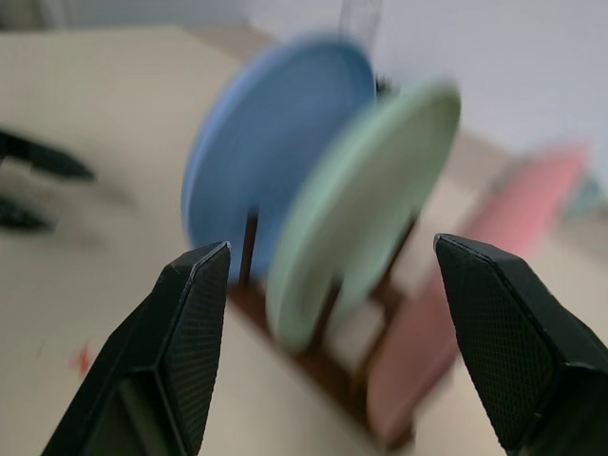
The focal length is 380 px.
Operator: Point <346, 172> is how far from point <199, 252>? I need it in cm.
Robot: Roughly 8.1 centimeters.
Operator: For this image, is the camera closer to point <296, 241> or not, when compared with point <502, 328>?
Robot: No
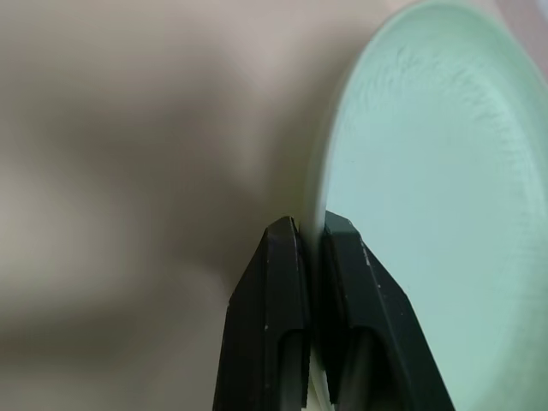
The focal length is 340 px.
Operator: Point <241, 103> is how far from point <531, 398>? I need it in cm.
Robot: Roughly 18.9 centimeters.
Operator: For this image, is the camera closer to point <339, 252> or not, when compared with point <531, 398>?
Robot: Yes
